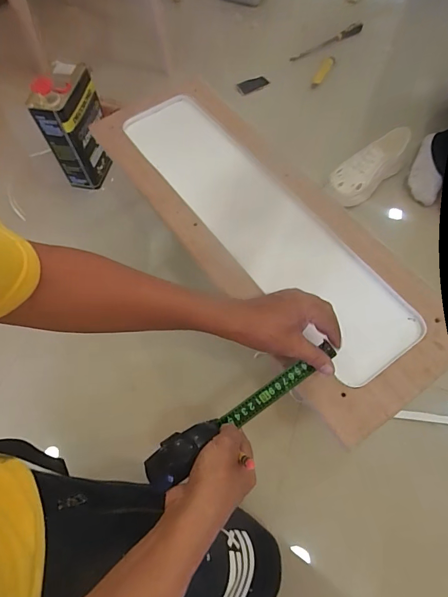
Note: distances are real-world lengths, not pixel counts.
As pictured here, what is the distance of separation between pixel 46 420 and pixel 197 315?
56.9 centimetres

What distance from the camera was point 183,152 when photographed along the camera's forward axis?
71.0 cm

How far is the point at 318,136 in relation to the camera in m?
1.26

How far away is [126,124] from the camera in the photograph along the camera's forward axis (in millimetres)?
675

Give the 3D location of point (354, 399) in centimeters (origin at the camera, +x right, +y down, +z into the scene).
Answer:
(16.0, 12.4, 45.2)

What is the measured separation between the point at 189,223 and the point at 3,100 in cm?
128.0

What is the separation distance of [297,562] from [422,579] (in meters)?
0.21

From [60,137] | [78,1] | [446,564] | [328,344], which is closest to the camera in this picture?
[328,344]

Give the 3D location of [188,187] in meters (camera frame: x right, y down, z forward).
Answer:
(-0.068, -0.214, 0.712)

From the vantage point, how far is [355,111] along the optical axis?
1.24 meters

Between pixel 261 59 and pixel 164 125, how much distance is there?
89.8 centimetres

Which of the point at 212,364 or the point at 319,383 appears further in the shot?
the point at 212,364

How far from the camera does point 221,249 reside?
56.7 centimetres

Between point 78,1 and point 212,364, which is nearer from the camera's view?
point 212,364

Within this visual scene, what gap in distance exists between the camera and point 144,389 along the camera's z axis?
0.80 meters

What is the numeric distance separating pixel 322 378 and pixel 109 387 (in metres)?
0.51

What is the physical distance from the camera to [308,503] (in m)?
0.66

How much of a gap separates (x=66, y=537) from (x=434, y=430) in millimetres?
635

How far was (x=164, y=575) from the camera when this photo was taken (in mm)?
270

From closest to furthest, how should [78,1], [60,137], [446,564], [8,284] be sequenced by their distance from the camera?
1. [8,284]
2. [446,564]
3. [60,137]
4. [78,1]

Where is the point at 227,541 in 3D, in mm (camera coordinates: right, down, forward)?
(4, 315, 478)

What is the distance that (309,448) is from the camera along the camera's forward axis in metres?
0.70
